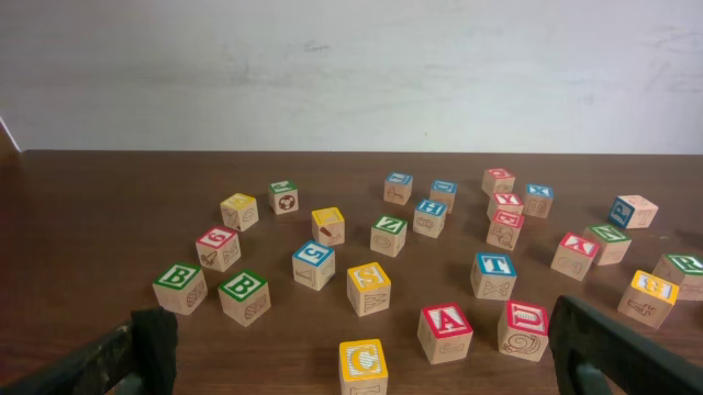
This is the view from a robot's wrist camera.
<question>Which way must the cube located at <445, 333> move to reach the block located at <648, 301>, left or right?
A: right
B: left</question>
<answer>A: right</answer>
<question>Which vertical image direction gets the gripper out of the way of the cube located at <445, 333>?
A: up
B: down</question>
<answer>A: up</answer>
